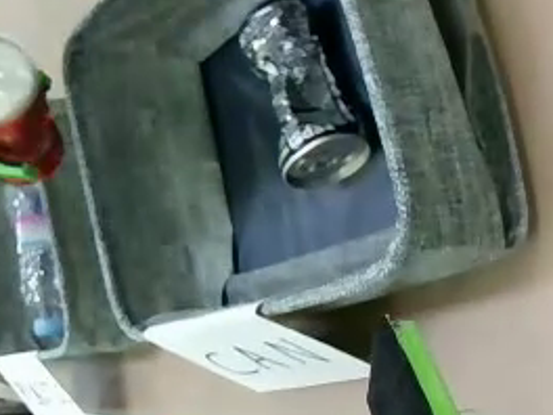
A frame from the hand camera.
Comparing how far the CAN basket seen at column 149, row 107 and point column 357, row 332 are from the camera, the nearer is point column 357, row 332.
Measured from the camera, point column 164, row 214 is 55.3 centimeters away.
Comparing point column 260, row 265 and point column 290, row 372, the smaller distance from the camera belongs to point column 290, row 372.
